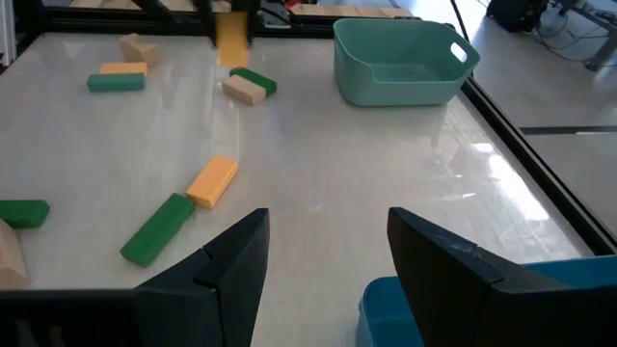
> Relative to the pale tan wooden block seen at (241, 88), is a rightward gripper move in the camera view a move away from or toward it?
Away from.
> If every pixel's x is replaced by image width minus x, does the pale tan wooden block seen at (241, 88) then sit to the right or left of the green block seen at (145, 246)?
Left.
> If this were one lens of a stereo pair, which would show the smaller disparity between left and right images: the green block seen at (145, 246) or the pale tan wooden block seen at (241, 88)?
The pale tan wooden block.
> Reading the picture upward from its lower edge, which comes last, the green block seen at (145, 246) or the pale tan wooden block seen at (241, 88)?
The pale tan wooden block.
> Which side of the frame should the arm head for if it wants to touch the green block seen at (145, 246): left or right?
Left.
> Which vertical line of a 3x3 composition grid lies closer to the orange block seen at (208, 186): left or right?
Left.
